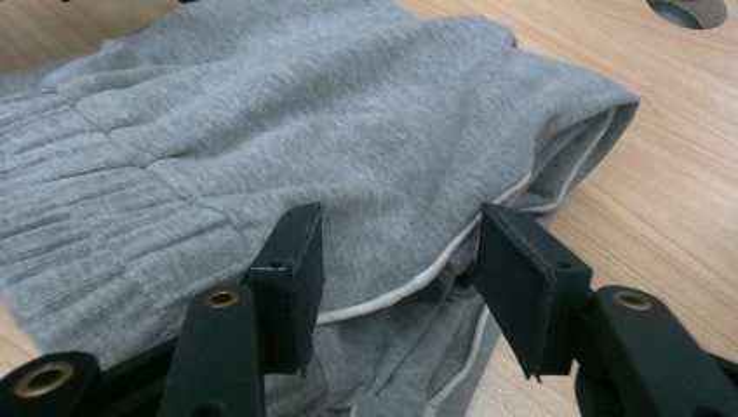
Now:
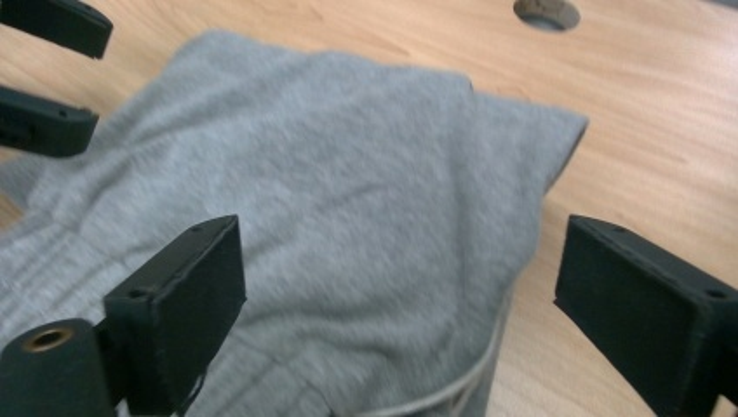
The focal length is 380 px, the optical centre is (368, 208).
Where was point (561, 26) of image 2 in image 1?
[698, 25]
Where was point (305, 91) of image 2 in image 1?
[417, 84]
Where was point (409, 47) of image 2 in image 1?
[518, 32]
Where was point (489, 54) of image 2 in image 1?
[613, 51]
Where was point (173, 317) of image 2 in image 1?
on the gripper
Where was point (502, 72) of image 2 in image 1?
[626, 75]
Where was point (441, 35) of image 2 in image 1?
[556, 21]
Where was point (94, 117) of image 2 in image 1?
moved
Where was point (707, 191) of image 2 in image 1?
out of view
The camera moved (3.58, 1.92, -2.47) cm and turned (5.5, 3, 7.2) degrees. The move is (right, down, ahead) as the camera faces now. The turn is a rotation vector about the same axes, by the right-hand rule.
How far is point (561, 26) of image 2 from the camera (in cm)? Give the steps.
Match in image 1: (698, 25)
Lens distortion: small
Corrected for the turn = (698, 25) rotated by (-5.5, -3, -7.2) degrees = (631, 39)
Disparity in x = 631 - 561 = 70 px
Pixels from centre = 631 - 368 = 263 px
Depth = (focal length × move right - pixels from centre × move ahead) / disparity = (380 × 3.58 - 263 × (-2.47)) / 70 = (1360.4 - (-649.61)) / 70 = 2010.01 / 70 = 28.7 cm
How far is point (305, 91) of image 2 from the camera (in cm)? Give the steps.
Match in image 1: (417, 84)
Lens distortion: small
Corrected for the turn = (417, 84) rotated by (-5.5, -3, -7.2) degrees = (383, 120)
Disparity in x = 383 - 305 = 78 px
Pixels from centre = 383 - 368 = 15 px
Depth = (focal length × move right - pixels from centre × move ahead) / disparity = (380 × 3.58 - 15 × (-2.47)) / 78 = (1360.4 - (-37.05)) / 78 = 1397.45 / 78 = 17.9 cm
